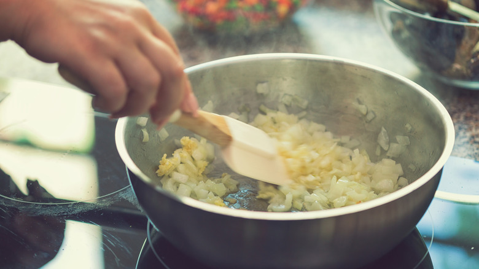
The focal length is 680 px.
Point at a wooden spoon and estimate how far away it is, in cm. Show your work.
Pixel: (229, 137)
Edge pixels: (60, 66), (290, 180)
Apparent size = √((290 − 60)² + (180 − 66)²) = 257 px
Real size ≈ 21.9 cm
Depth = focal length × real size ÷ apparent size = 680 × 21.9 ÷ 257 = 57.9 cm
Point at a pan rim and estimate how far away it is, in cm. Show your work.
Pixel: (316, 212)
Edge pixels: (122, 158), (454, 136)
Apparent size = √((454 − 122)² + (158 − 136)²) = 333 px
Real size ≈ 23.3 cm
Depth = focal length × real size ÷ apparent size = 680 × 23.3 ÷ 333 = 47.6 cm
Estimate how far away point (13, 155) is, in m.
0.68
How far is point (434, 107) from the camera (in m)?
0.56
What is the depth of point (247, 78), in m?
0.68
